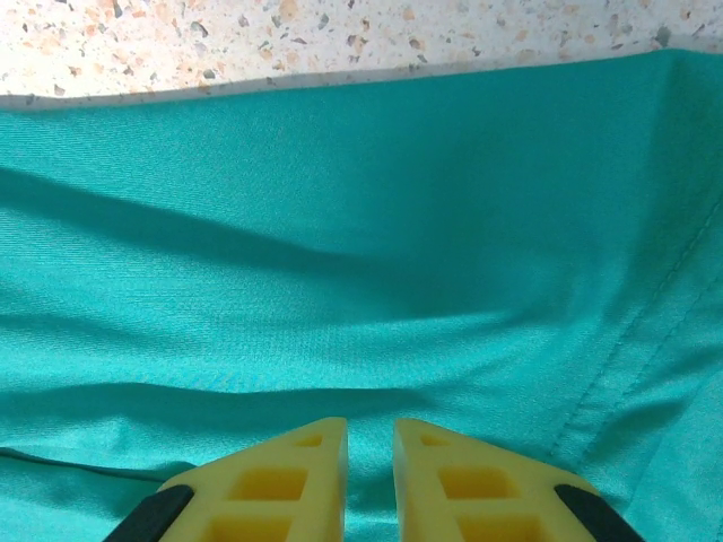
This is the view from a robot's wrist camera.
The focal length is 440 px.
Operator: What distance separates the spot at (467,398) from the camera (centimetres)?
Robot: 13 centimetres.
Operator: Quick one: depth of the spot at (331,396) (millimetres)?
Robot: 134 millimetres.
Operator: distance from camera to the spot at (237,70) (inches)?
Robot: 4 inches.
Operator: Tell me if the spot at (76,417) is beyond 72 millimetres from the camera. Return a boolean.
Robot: True
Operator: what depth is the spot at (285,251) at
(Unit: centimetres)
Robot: 12 centimetres.
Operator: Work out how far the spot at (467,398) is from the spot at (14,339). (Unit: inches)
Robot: 5 inches.
